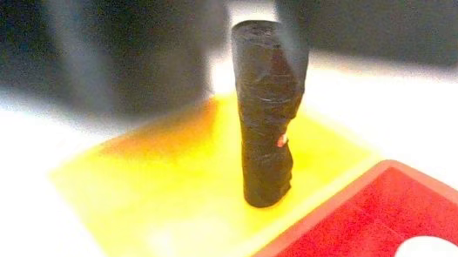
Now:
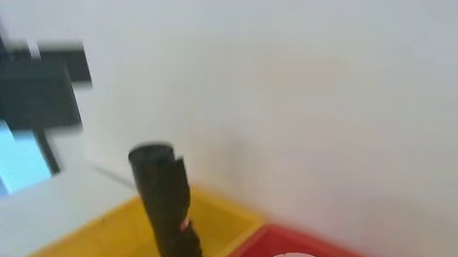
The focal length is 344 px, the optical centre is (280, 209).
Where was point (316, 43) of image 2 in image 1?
out of view
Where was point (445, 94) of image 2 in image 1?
out of view
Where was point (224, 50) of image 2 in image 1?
out of view
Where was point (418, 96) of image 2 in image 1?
out of view
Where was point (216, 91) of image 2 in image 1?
out of view
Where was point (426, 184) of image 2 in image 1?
out of view
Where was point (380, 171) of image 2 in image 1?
out of view
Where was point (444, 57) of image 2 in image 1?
out of view
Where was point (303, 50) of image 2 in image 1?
out of view
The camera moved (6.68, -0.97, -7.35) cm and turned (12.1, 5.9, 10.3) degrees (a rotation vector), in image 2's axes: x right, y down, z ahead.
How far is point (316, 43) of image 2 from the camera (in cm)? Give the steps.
Same point in image 1: out of view, so can't triangulate
Depth ≈ 29.4 cm
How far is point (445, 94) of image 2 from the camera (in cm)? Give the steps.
Same point in image 1: out of view, so can't triangulate
Depth ≈ 24.8 cm
